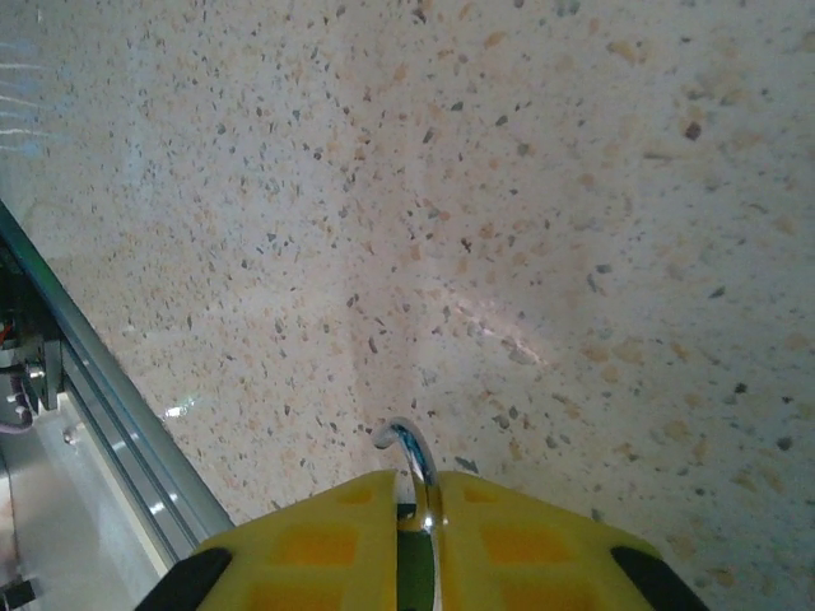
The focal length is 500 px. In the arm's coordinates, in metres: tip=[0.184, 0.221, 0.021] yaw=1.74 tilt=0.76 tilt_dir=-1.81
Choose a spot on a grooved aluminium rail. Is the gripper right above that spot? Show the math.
Grooved aluminium rail: at (77, 383)
Where the gripper would land: (462, 466)
Error right in the image ≈ -0.298 m
Error up in the image ≈ -0.046 m, after correcting for the viewing angle (in raw pixels, the point is above the landing spot)
Image right, in the arm's axes = (cos(yaw), sin(yaw)) = (cos(1.74), sin(1.74)) = (-0.168, 0.986)
Image up, in the arm's axes = (-sin(yaw), cos(yaw)) = (-0.986, -0.168)
Move = error right × image right + error up × image up = -0.298 × (-0.168, 0.986) + (-0.046) × (-0.986, -0.168) = (0.095, -0.286) m
New position = tip + move = (0.184, 0.221) + (0.095, -0.286) = (0.279, -0.065) m
Distance to move = √(0.095² + (-0.286)²) = 0.301 m
Lined up (within 0.02 m)? 0.301 ≥ 0.02, so no
